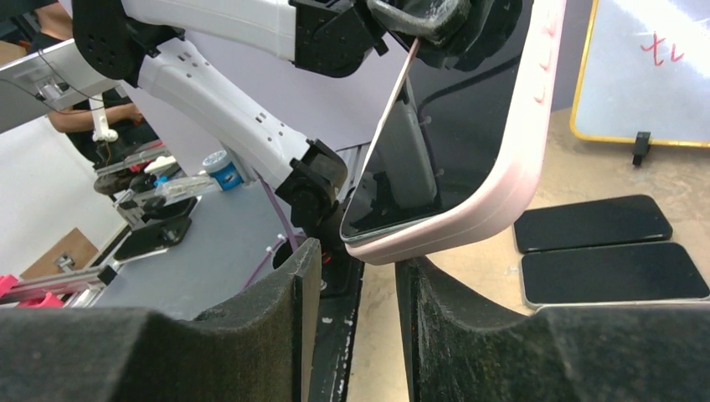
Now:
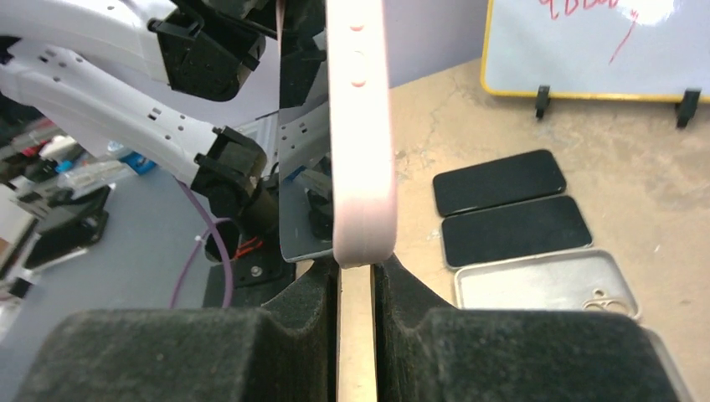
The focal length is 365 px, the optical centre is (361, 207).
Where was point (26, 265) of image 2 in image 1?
[115, 256]
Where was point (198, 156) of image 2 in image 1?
[293, 160]
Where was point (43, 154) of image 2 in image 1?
[147, 170]
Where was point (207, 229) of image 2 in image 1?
[279, 241]
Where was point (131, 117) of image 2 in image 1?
[240, 116]
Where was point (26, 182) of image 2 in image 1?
[127, 192]
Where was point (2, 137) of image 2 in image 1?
[118, 155]
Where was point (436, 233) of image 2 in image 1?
[515, 268]
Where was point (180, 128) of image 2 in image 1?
[280, 133]
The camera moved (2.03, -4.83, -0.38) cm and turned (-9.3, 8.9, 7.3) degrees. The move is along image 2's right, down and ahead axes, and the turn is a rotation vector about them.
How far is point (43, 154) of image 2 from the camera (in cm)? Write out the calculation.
Same point in image 1: (147, 170)
Lens distortion: small
With the camera's turn undone = (147, 170) rotated by (9.3, -8.9, -7.3) degrees = (48, 137)
Parallax in y = 137 − 154 = -17 px
Pixels from centre = 137 − 207 = -70 px
Depth = (focal length × move down − pixels from centre × move ahead) ÷ parallax = (365 × (-4.83) − (-70) × (-0.38)) ÷ (-17) = (-1762.95 − 26.6) ÷ (-17) = -1789.55 ÷ (-17) = 105.3 cm
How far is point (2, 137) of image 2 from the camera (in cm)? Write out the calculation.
Same point in image 1: (118, 155)
Lens distortion: small
With the camera's turn undone = (118, 155) rotated by (9.3, -8.9, -7.3) degrees = (6, 123)
Parallax in y = 123 − 137 = -14 px
Pixels from centre = 123 − 207 = -84 px
Depth = (focal length × move down − pixels from centre × move ahead) ÷ parallax = (365 × (-4.83) − (-84) × (-0.38)) ÷ (-14) = (-1762.95 − 31.92) ÷ (-14) = -1794.87 ÷ (-14) = 128.2 cm
